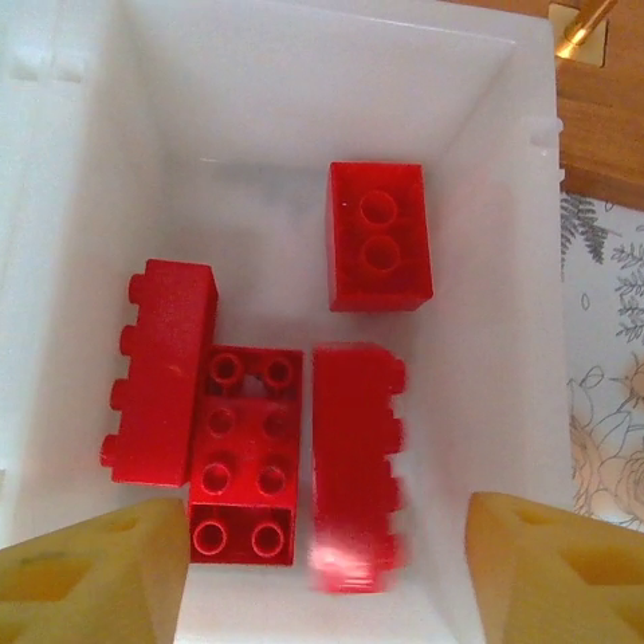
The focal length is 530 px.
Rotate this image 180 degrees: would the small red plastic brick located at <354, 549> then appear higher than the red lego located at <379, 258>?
yes
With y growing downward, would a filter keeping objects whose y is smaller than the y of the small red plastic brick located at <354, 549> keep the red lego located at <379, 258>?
yes
